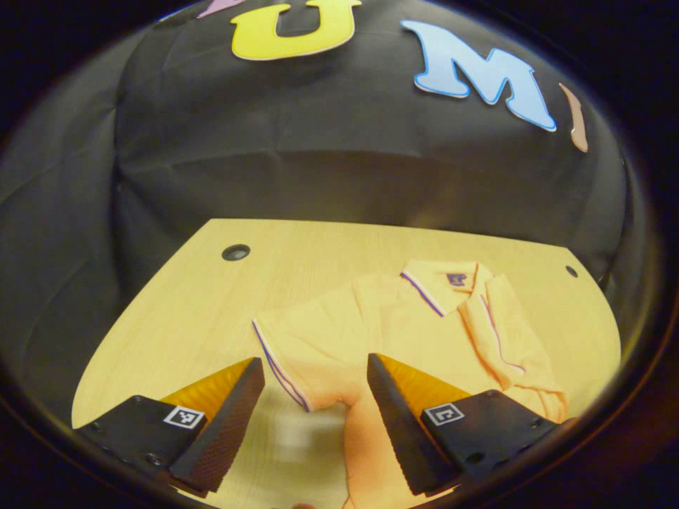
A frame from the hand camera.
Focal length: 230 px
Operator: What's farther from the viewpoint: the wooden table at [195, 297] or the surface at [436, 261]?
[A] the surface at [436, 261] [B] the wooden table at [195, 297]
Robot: [A]
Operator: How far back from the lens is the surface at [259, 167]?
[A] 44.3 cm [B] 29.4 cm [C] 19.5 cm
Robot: [A]
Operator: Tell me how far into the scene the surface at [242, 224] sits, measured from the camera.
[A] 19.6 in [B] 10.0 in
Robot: [A]
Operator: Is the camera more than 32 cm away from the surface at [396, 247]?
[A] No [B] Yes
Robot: [B]
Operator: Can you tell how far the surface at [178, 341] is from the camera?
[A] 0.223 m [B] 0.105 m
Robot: [A]
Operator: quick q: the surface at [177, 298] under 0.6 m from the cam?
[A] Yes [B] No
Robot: [A]
